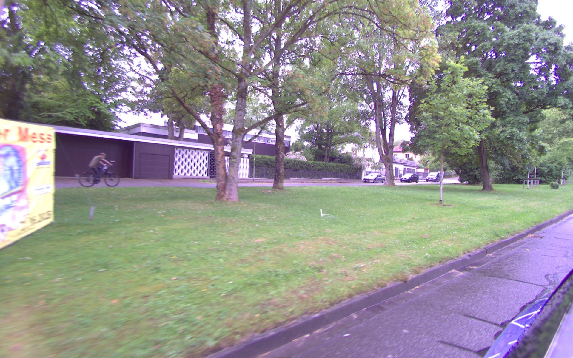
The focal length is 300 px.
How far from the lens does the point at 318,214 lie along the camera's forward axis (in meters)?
8.36

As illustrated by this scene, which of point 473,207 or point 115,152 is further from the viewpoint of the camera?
point 115,152

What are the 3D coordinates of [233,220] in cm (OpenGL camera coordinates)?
(-112, -97, -674)

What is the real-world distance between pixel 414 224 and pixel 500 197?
13570 mm

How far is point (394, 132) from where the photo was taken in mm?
25237

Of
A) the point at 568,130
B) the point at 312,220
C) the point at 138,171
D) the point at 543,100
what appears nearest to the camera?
the point at 312,220

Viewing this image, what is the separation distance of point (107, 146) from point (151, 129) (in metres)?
6.75

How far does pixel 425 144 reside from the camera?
21.3 meters

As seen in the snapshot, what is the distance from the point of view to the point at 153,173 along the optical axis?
81.5 ft

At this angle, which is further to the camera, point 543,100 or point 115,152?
point 115,152

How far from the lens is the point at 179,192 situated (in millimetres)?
12072

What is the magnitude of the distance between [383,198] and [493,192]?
13231mm

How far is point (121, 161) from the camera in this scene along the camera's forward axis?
974 inches

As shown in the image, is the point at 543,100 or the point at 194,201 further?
the point at 543,100

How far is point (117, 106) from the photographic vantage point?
99.7 ft

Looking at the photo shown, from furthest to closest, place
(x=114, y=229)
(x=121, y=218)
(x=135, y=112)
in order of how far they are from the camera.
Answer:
(x=135, y=112) → (x=121, y=218) → (x=114, y=229)

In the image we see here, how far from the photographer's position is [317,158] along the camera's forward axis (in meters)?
45.6

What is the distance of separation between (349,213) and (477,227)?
333 cm

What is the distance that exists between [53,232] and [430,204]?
12507 mm

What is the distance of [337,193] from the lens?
52.2 ft

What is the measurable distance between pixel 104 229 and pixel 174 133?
28.3 meters

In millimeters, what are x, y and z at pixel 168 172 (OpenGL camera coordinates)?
(-9916, 234, -25669)

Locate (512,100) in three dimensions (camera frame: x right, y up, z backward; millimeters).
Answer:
(13956, 4357, -17959)
